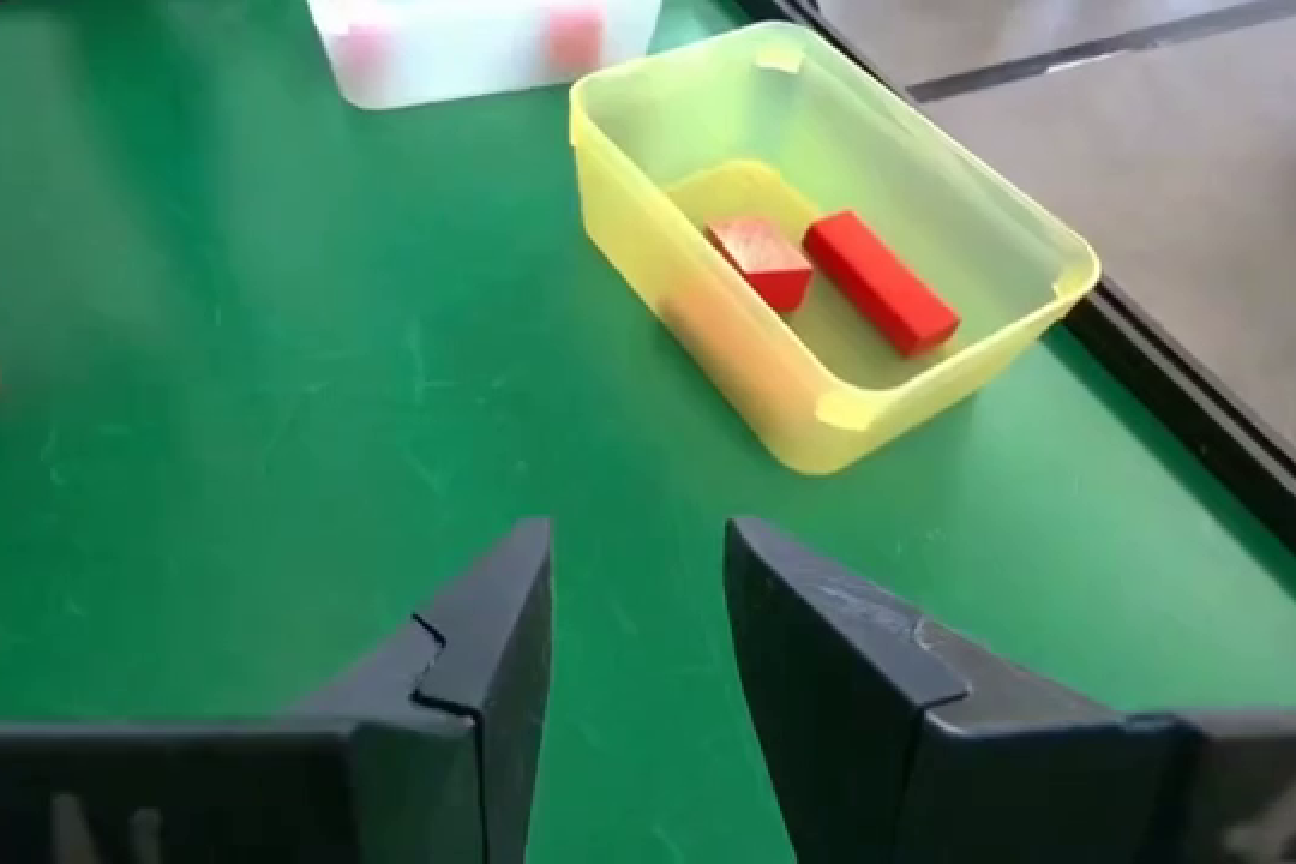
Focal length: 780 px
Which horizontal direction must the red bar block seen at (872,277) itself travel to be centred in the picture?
Left
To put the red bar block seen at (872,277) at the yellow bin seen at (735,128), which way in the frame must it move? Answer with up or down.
Up
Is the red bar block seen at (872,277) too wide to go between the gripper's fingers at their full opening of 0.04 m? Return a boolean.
False
